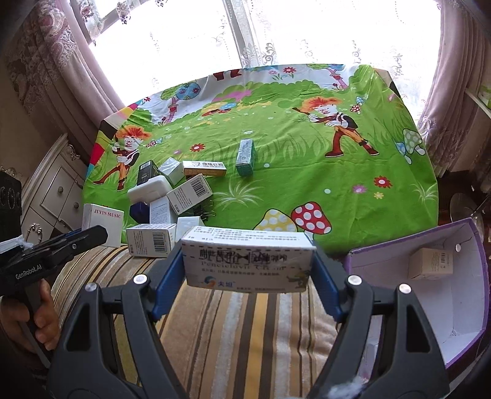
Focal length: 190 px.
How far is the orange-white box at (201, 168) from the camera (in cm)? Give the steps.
Physical size ≈ 7.8 cm
Opposite edges: (183, 168), (226, 168)
Size in the image = 226 - 183 = 43 px
Distance from the camera = focal length × physical size / size in the image = 190 × 7.8 / 43 = 34.5 cm
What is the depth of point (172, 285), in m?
0.08
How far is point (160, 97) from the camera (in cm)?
65.3
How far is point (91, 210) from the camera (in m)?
0.13
